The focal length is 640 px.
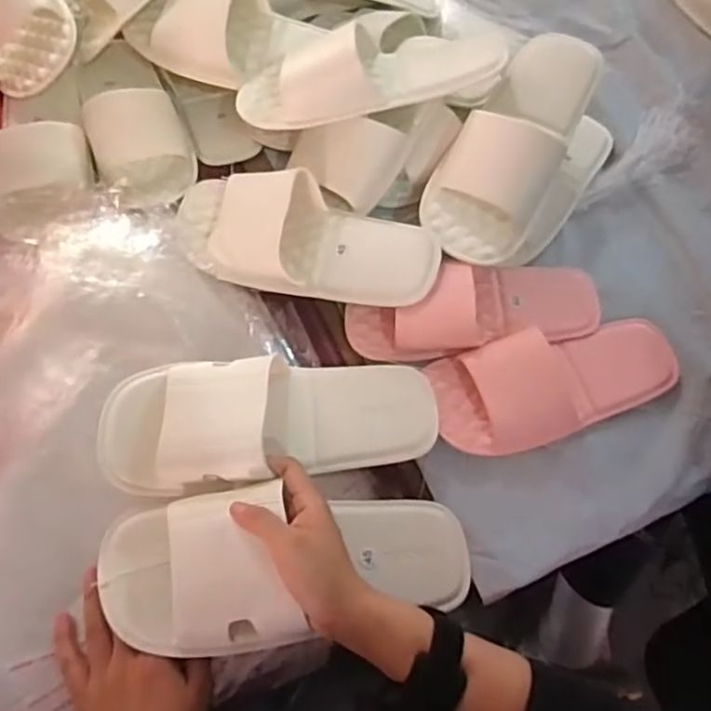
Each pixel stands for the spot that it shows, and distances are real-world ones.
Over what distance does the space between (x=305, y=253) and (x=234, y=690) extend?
36.9 cm

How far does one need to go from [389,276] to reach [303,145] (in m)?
0.171

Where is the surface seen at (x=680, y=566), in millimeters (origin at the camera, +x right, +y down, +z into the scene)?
(375, 243, 738)

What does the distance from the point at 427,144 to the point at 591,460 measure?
13.23 inches

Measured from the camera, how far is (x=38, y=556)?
486 mm

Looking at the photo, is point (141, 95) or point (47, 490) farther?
point (141, 95)

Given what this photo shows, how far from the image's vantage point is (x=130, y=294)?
0.564m

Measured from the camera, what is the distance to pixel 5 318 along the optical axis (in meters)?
0.556

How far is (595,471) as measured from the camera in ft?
1.817

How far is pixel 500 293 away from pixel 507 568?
0.245 meters

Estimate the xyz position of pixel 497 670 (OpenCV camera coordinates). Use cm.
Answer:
(9.1, 20.2, 41.0)

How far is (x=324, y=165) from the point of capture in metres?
0.613

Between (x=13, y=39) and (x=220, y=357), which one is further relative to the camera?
(x=13, y=39)

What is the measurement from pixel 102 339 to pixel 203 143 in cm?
25.7

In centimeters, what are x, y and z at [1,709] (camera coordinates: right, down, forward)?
(-24.6, 24.6, 44.4)

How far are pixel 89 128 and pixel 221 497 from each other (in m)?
0.403

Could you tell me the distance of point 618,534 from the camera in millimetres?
547

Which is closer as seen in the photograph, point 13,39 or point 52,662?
point 52,662

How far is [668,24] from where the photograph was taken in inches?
30.02

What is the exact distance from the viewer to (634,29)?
0.760m

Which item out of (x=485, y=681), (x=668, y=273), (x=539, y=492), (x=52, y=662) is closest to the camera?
(x=485, y=681)

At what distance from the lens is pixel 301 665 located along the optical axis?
483 mm

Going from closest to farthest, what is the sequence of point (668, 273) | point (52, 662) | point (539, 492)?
point (52, 662), point (539, 492), point (668, 273)
